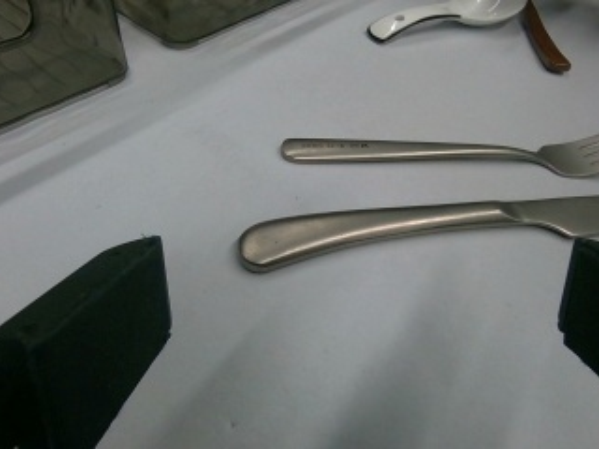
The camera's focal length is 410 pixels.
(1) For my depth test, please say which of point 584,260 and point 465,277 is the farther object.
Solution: point 465,277
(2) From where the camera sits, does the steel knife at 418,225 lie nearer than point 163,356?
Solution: nope
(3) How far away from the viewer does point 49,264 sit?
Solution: 135 mm
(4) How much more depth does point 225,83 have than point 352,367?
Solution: 78 mm
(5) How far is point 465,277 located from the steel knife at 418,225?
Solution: 27 mm
